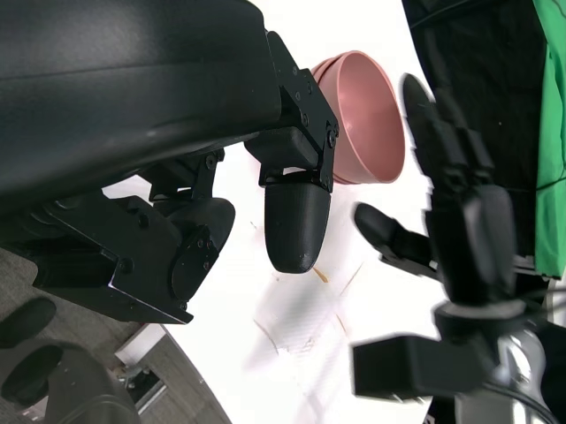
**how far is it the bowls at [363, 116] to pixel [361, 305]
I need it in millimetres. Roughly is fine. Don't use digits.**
Two hundred forty-three millimetres

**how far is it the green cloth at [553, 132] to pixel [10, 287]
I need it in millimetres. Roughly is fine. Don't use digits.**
One thousand two hundred fifty-three millimetres

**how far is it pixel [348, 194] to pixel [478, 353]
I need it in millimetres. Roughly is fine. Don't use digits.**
Two hundred forty-eight millimetres

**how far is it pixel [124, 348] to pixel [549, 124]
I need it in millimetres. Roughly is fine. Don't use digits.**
One thousand one hundred fifty-eight millimetres

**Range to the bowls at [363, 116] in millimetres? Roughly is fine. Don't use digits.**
Three hundred fifty-seven millimetres

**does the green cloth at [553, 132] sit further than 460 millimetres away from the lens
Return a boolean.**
True

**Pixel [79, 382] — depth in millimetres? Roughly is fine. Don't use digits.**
Four hundred fifty-nine millimetres

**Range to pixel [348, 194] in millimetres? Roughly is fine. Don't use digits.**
Four hundred thirty-four millimetres

